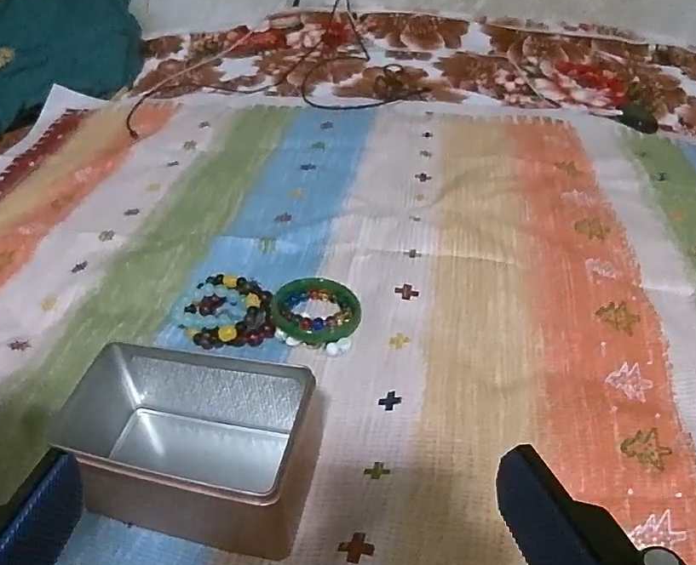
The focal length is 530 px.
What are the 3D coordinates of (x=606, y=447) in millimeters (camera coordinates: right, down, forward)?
(179, 109, 316)

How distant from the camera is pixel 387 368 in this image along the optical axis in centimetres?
38.1

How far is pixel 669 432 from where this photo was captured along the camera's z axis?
0.319 m

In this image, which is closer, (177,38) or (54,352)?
(54,352)

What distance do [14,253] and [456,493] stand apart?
1.765ft

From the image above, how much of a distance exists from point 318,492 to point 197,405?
102 mm

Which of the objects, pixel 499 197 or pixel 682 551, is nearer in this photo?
pixel 682 551

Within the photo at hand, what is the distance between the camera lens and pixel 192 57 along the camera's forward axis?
1017 millimetres

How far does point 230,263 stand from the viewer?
49.4 centimetres

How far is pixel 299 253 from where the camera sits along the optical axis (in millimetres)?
500

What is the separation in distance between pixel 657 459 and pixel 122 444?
14.65 inches

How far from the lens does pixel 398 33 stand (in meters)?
0.995

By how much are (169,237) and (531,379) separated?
0.386m

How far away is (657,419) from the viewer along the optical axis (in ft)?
1.081

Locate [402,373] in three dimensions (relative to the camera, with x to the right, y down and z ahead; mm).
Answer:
(40, 66, 375)

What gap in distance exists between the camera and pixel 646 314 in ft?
1.369

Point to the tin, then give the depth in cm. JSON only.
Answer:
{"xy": [207, 431], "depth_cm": 33.5}

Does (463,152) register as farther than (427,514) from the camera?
Yes
